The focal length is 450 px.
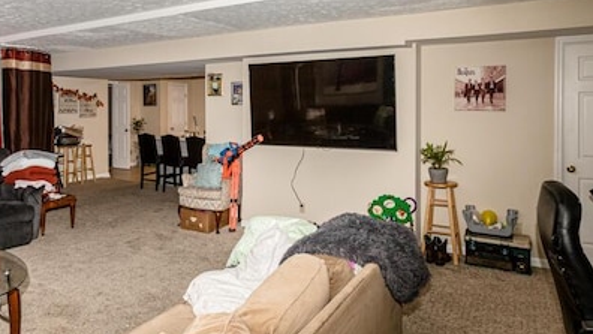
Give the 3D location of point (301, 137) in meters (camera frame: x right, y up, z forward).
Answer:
(0.04, 0.33, 4.94)

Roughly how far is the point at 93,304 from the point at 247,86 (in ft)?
9.93

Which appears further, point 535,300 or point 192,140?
point 192,140

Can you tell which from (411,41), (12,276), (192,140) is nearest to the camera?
(12,276)

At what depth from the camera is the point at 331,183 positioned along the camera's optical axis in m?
4.99

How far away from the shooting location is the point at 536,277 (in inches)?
160

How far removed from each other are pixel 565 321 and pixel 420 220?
261 cm

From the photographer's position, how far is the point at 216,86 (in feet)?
19.6

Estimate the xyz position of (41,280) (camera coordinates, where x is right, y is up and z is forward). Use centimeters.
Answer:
(-207, -92, 345)

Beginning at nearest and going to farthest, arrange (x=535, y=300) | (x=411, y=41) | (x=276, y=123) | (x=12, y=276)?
(x=12, y=276)
(x=535, y=300)
(x=411, y=41)
(x=276, y=123)

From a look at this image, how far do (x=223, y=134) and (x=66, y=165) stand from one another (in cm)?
340

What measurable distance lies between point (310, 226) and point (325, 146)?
199cm

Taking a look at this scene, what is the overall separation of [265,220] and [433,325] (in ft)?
4.18

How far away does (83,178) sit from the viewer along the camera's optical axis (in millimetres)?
7926

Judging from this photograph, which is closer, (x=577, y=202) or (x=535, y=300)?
(x=577, y=202)

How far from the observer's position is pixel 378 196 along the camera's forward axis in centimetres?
473

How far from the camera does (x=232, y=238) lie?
15.9 feet

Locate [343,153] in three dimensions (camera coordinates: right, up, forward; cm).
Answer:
(48, 15, 491)

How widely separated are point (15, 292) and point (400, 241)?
2143 mm

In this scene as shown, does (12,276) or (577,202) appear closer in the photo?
(577,202)

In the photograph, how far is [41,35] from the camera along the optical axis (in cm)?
481

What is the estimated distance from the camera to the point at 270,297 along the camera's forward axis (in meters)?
1.52

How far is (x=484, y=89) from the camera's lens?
4423 mm
